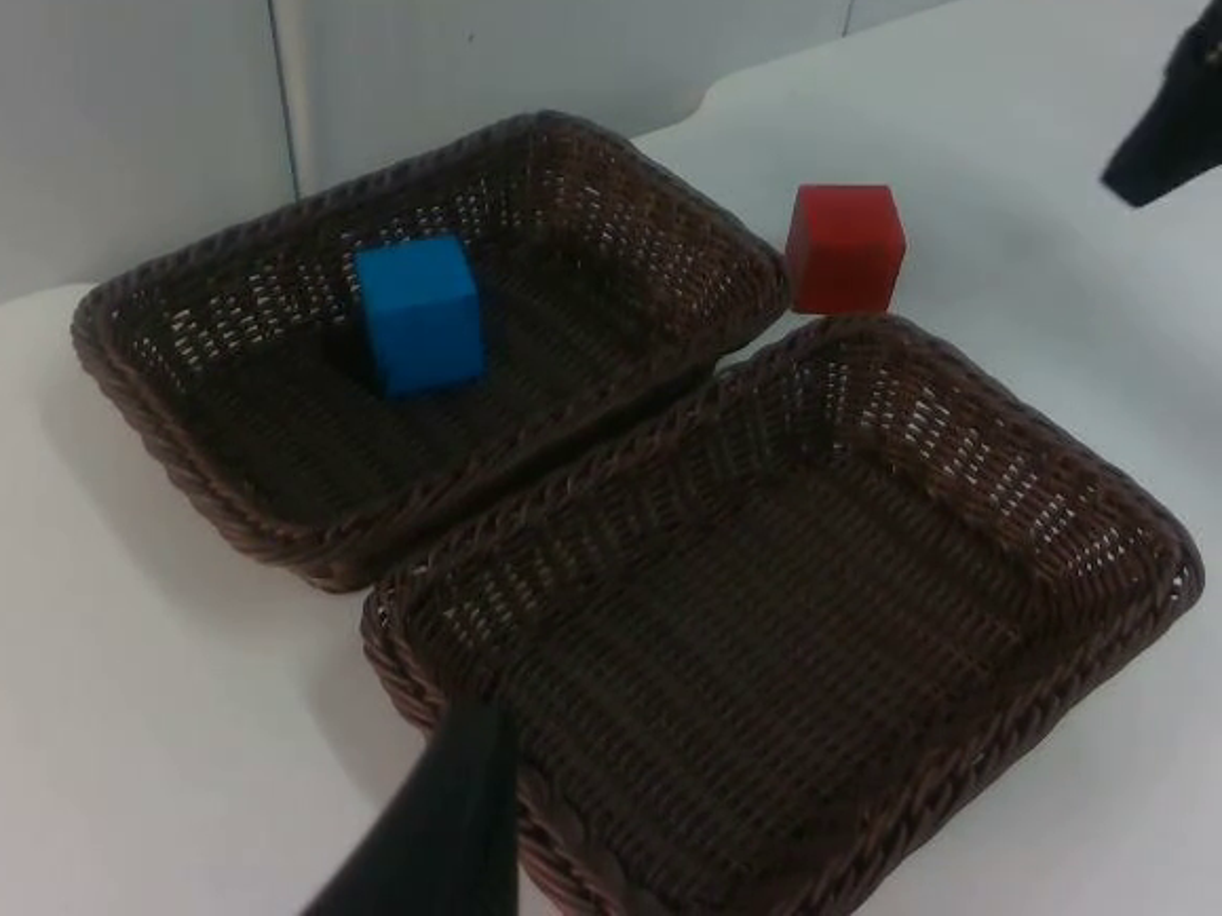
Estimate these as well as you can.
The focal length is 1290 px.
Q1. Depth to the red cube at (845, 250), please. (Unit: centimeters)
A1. 65.3 cm.

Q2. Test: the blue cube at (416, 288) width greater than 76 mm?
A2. Nope.

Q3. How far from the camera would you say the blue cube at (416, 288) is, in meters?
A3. 0.581 m.

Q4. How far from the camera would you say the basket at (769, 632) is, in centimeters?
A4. 53.1 cm.

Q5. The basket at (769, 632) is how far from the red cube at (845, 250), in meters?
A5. 0.220 m.

